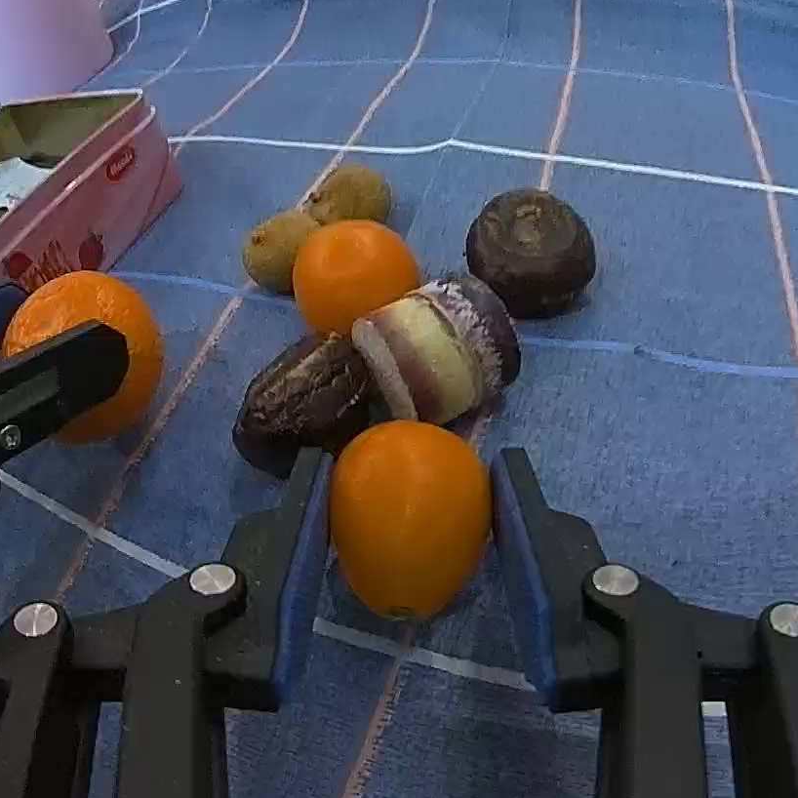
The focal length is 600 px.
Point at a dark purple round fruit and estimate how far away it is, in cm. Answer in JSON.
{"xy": [527, 243], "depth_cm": 16.6}
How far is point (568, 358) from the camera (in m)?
0.160
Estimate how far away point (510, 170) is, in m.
0.225
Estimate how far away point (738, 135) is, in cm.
22.8
